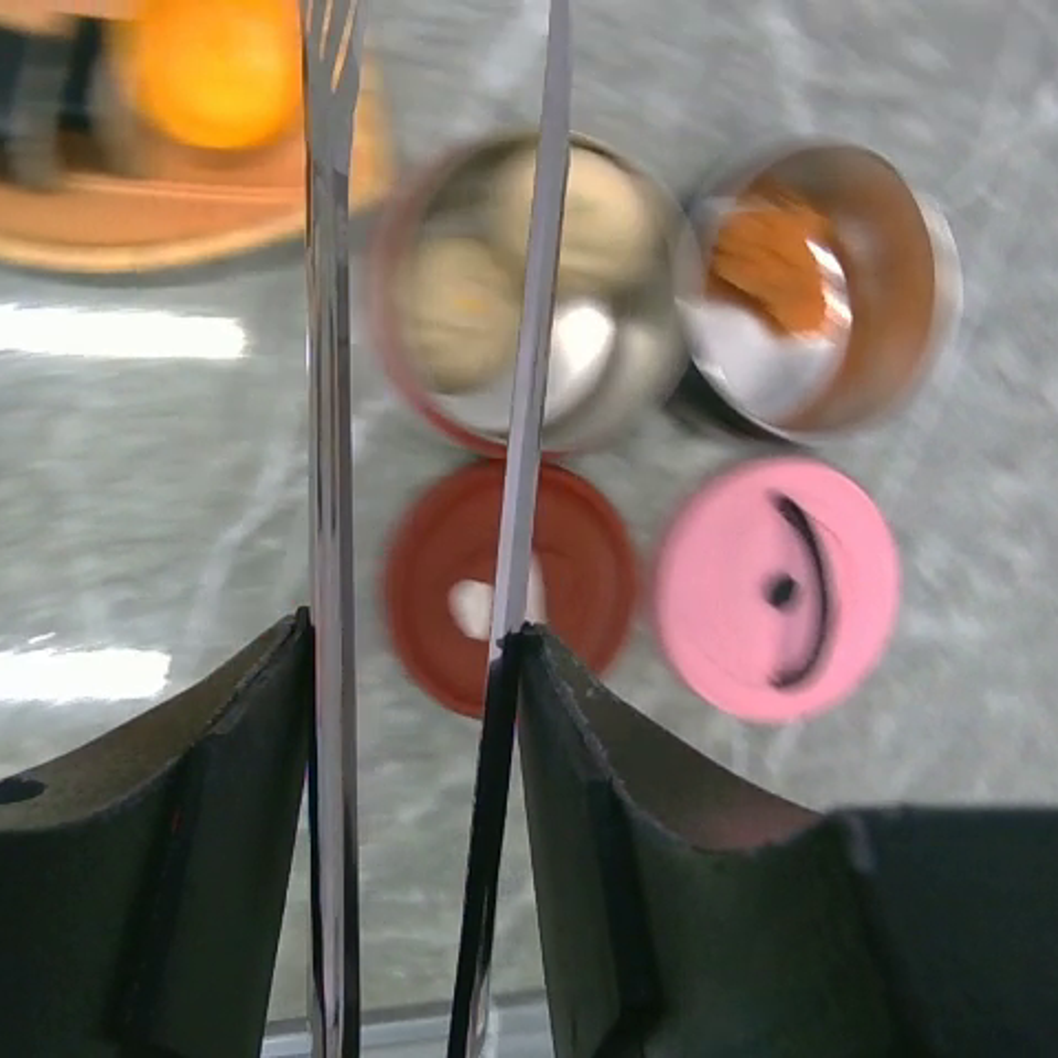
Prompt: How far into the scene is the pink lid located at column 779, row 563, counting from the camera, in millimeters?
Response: around 395 millimeters

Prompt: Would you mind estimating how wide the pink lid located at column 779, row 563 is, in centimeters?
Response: around 12.1 centimeters

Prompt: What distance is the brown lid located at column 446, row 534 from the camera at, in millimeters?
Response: around 360 millimeters

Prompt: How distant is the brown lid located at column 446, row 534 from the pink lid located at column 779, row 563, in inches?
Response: around 6.2 inches

